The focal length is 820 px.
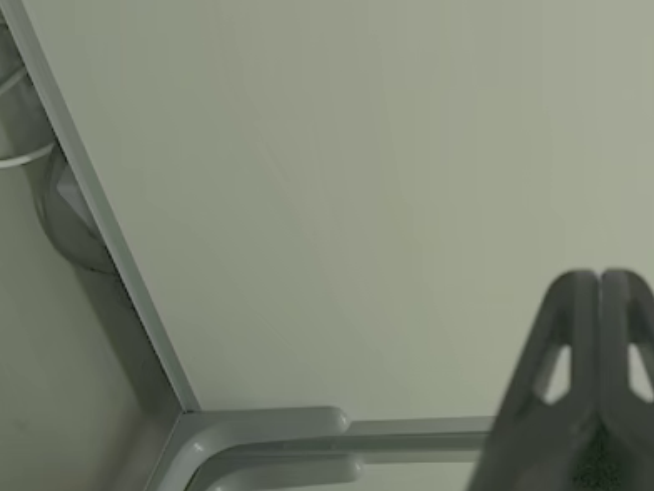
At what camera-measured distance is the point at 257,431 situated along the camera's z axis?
3.305ft

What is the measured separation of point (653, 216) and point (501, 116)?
6.71 inches

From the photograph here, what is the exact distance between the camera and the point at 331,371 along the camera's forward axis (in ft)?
3.072

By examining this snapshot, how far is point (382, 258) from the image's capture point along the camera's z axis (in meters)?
0.828

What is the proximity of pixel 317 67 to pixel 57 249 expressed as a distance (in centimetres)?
36.1

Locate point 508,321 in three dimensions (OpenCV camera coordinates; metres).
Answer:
(0.179, 0.078, 0.835)

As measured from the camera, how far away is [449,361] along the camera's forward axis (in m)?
0.886

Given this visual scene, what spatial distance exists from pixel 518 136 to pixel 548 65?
72mm

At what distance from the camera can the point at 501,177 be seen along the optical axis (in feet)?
2.431

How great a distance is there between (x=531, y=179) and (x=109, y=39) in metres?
0.368

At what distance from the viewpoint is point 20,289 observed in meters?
0.894

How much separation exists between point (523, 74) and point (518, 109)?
0.033 meters

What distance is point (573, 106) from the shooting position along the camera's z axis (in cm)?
68.2

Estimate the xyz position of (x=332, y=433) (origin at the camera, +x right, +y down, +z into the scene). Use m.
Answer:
(0.009, 0.211, 0.977)

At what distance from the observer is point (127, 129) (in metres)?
0.819

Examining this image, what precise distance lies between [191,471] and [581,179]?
1.796 ft

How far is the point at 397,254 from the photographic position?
2.694 ft

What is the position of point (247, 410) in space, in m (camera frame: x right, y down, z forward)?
(-0.081, 0.183, 1.002)
